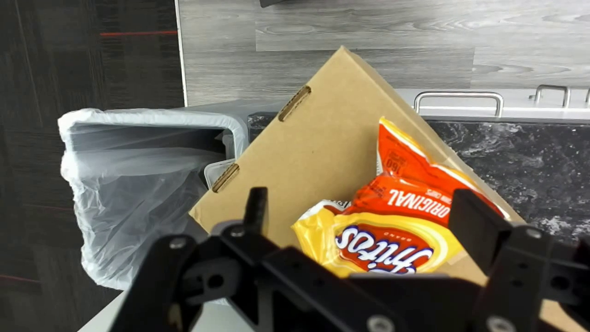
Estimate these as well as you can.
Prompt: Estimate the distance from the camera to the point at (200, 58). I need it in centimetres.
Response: It's roughly 129.6 cm from the lens.

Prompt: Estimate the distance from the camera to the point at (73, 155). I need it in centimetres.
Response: It's roughly 64.9 cm from the lens.

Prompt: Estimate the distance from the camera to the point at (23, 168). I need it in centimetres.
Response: It's roughly 164.4 cm from the lens.

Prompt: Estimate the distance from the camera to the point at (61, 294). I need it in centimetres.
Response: It's roughly 181.9 cm from the lens.

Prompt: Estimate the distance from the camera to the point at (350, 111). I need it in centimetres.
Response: It's roughly 26.9 cm from the lens.

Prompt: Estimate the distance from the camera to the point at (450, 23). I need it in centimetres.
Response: It's roughly 107.7 cm from the lens.

